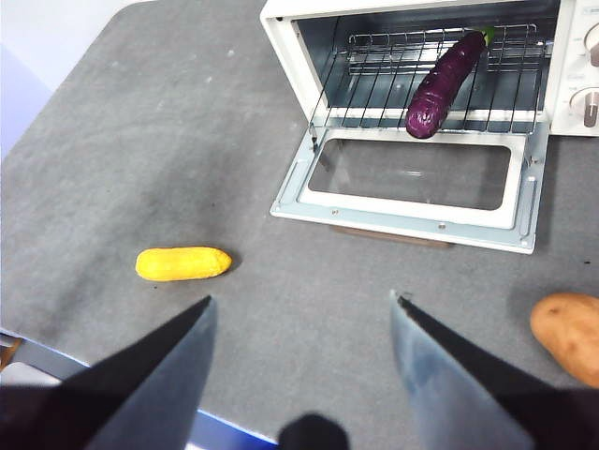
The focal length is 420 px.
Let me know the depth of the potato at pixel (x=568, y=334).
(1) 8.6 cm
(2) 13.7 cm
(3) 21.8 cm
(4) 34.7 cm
4
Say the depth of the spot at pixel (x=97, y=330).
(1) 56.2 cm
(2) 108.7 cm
1
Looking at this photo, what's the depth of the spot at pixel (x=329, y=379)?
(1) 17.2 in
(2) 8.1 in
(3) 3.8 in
1
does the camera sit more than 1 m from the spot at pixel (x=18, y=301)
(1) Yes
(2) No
2
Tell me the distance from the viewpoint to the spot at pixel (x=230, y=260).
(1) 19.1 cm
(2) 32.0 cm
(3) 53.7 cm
3
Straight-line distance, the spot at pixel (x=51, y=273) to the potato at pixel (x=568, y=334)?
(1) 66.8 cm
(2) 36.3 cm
1
